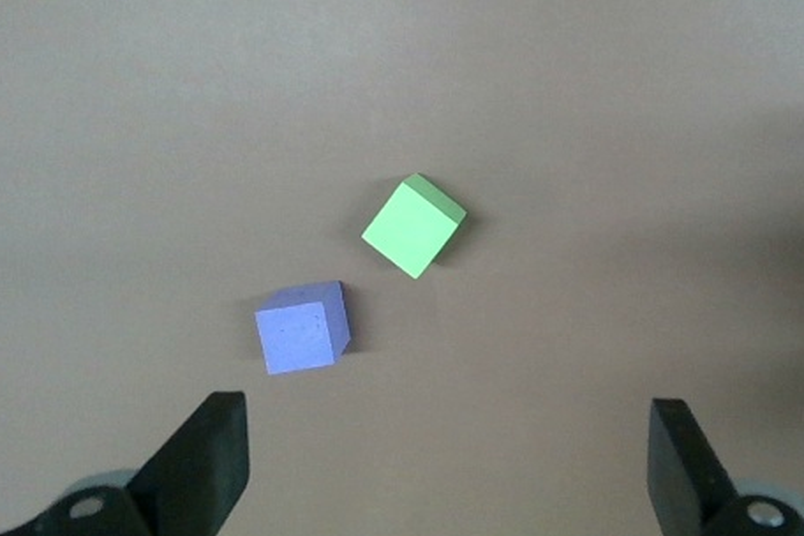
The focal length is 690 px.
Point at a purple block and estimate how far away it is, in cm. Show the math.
Position in the image: (304, 330)
Opposite edges: (260, 336), (348, 319)
Size in pixels = √((348 - 260)² + (336 - 319)²) = 90 px
Physical size ≈ 8.0 cm
Depth = focal length × physical size / size in pixels = 690 × 8.0 / 90 = 61.3 cm
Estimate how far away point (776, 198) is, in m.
0.62
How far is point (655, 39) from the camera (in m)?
0.60
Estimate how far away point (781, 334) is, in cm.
64.1
